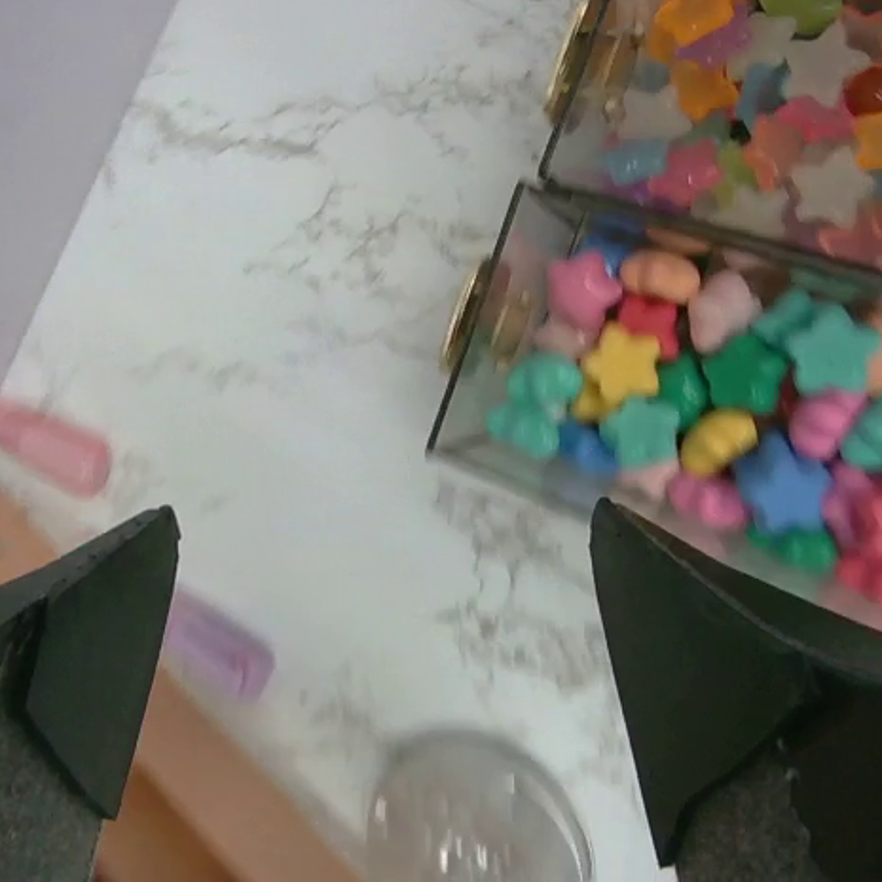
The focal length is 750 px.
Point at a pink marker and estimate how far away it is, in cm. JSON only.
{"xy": [48, 444], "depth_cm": 35.5}
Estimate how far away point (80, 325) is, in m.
0.357
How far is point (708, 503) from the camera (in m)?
0.218
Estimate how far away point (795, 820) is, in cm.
7.5
